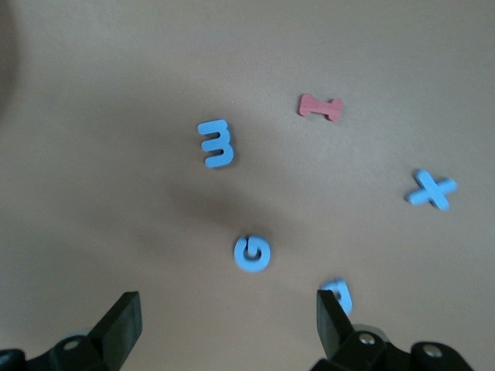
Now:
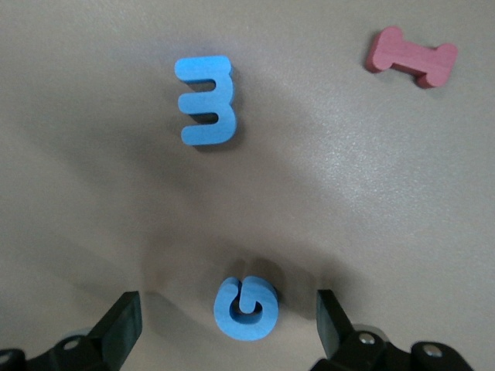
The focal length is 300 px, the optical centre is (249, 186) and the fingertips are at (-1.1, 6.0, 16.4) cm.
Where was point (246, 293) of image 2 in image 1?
[251, 244]
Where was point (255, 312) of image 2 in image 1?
[257, 255]
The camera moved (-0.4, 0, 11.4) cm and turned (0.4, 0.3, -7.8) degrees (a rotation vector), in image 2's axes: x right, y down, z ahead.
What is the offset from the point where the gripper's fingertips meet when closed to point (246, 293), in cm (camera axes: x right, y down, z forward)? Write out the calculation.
In image 1: (251, 244)
Lens distortion: small
Without the rotation = (251, 244) rotated by (-0.4, -0.3, 7.8) degrees = (241, 246)
Parallax in y = 246 − 293 = -47 px
Pixels from centre = 246 − 186 = 60 px
Depth = (focal length × move down − pixels from centre × move ahead) ÷ parallax = (300 × 0 − 60 × 11.4) ÷ (-47) = (0 − 684) ÷ (-47) = -684 ÷ (-47) = 14.6 cm
Right of the camera = (x − centre x) × depth ÷ focal length = (246 − 249) × 14.6 ÷ 300 = -0.1 cm
Down from the camera = (y − centre y) × depth ÷ focal length = (293 − 186) × 14.6 ÷ 300 = 5.2 cm
From the fingertips = (right, down, depth) − fingertips = (-0.1, 5.2, 14.6) − (-1.1, 6.0, 16.4) = (1.0, -0.8, -1.8) cm
If I closed now, would that point be between the fingertips? yes
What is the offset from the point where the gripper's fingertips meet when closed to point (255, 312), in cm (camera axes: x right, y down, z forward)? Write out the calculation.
In image 1: (257, 255)
Lens distortion: small
Without the rotation = (257, 255) rotated by (-0.4, -0.3, 7.8) degrees = (246, 258)
Parallax in y = 258 − 312 = -54 px
Pixels from centre = 258 − 186 = 72 px
Depth = (focal length × move down − pixels from centre × move ahead) ÷ parallax = (300 × 0 − 72 × 11.4) ÷ (-54) = (0 − 820.8) ÷ (-54) = -820.8 ÷ (-54) = 15.2 cm
Right of the camera = (x − centre x) × depth ÷ focal length = (255 − 249) × 15.2 ÷ 300 = 0.3 cm
Down from the camera = (y − centre y) × depth ÷ focal length = (312 − 186) × 15.2 ÷ 300 = 6.4 cm
From the fingertips = (right, down, depth) − fingertips = (0.3, 6.4, 15.2) − (-1.1, 6.0, 16.4) = (1.4, 0.4, -1.2) cm
If I closed now, would that point be between the fingertips? yes
